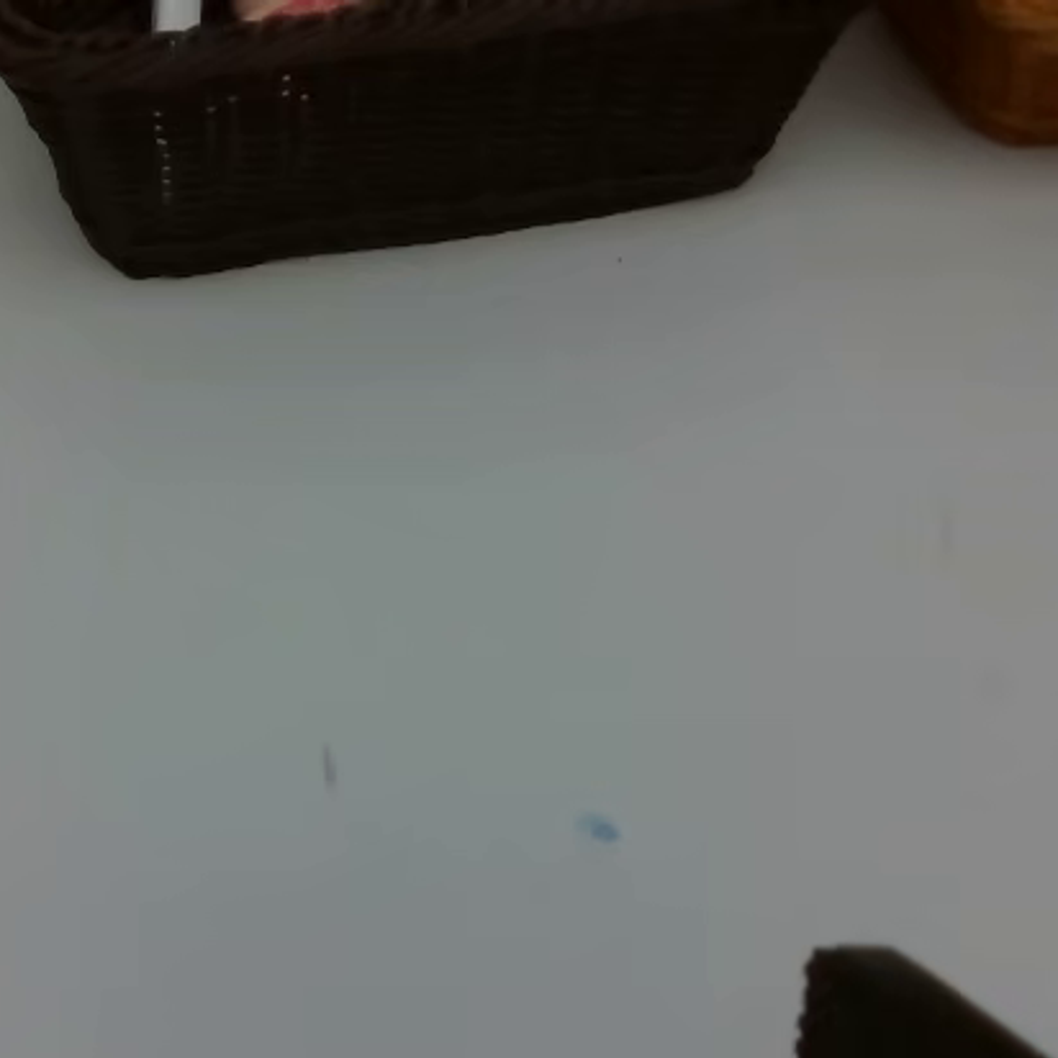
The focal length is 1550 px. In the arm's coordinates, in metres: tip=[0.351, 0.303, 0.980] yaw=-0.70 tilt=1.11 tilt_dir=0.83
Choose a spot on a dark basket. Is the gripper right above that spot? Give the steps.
Dark basket: pixel (409, 155)
Where the gripper would land: below the image
Gap right in the image ~ 0.044 m
Gap up in the image ~ 0.384 m
Image right, in the arm's axes = (cos(yaw), sin(yaw)) = (cos(-0.70), sin(-0.70)) = (0.765, -0.644)
Image up, in the arm's axes = (-sin(yaw), cos(yaw)) = (0.644, 0.765)
Move = gap right * image right + gap up * image up = 0.044 * (0.765, -0.644) + 0.384 * (0.644, 0.765) = (0.281, 0.265) m
Target = tip + move = (0.351, 0.303) + (0.281, 0.265) = (0.632, 0.568) m
Length of the move = sqrt(0.281**2 + 0.265**2) = 0.386 m
Lined up (within 0.02 m)? 0.386 >= 0.02, so no
